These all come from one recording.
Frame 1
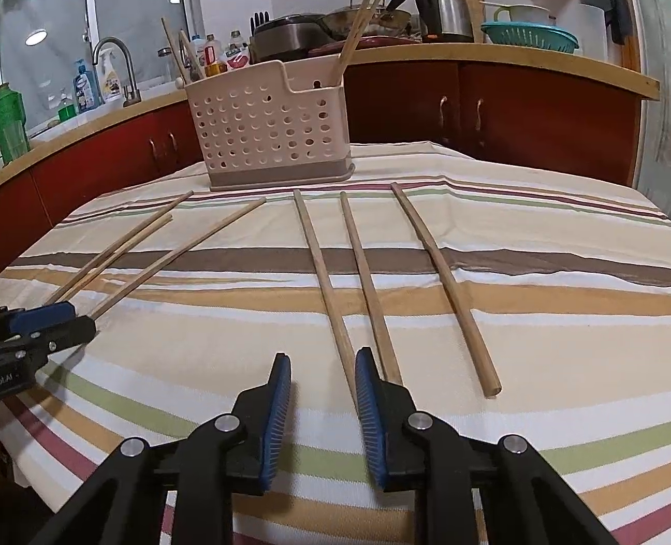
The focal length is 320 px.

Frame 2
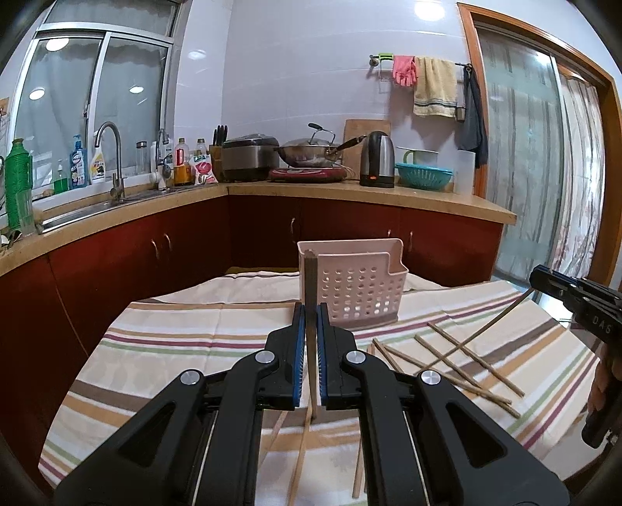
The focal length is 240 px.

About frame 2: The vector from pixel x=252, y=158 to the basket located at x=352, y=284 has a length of 91.7 centimetres.
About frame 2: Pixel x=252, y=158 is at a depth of 105.9 centimetres.
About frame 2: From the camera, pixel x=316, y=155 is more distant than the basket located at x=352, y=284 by 64.2 centimetres.
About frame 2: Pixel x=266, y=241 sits 99.4 centimetres from the camera.
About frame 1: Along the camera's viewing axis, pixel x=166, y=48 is 109.2 centimetres out.
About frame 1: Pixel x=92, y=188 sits 67.1 centimetres from the camera.
